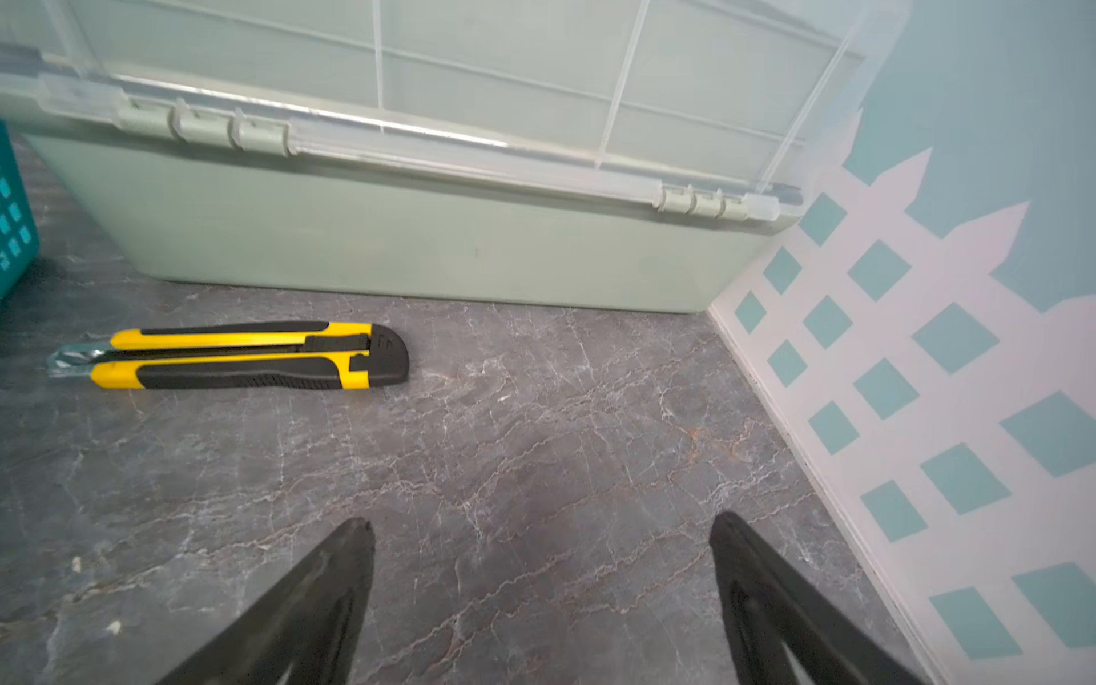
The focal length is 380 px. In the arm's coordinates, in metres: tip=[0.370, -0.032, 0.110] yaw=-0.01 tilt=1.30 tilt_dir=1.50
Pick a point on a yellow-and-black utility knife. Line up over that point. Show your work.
Yellow-and-black utility knife: pixel (237, 355)
Where the gripper would land: (493, 642)
Gap right in the picture: about -0.149 m
Gap up in the picture: about 0.106 m
Picture right, in the arm's axes = (cos(yaw), sin(yaw)) = (cos(-0.01), sin(-0.01)) = (1.000, -0.010)
Picture up, in the arm's axes = (-sin(yaw), cos(yaw)) = (0.010, 1.000)
Move = gap right * picture right + gap up * picture up = -0.149 * (1.000, -0.010) + 0.106 * (0.010, 1.000) = (-0.148, 0.107) m
Goal = tip + move = (0.370, -0.032) + (-0.148, 0.107) = (0.222, 0.075) m
Distance to move = sqrt((-0.148)^2 + 0.107^2) = 0.183 m
Lined up before moving (within 0.02 m)? 0.183 >= 0.02, so no
